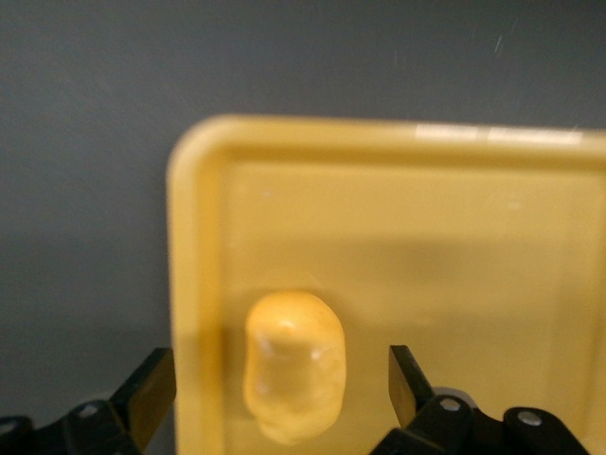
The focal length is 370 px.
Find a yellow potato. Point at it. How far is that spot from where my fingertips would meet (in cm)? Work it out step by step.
Where the fingertips would meet: at (282, 370), depth ≈ 16.4 cm
Yellow potato: at (293, 374), depth ≈ 21.0 cm
Forward = object depth − fingertip depth = 21.0 − 16.4 = 4.6 cm
Right of the fingertips ≈ 0.3 cm
Down from the fingertips ≈ 2.0 cm
Straight-line distance = √(forward² + right² + down²) = √(4.6² + 0.3² + 2.0²) = 5.0 cm
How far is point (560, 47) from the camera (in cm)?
24.1
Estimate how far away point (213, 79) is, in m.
0.223
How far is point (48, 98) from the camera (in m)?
0.215
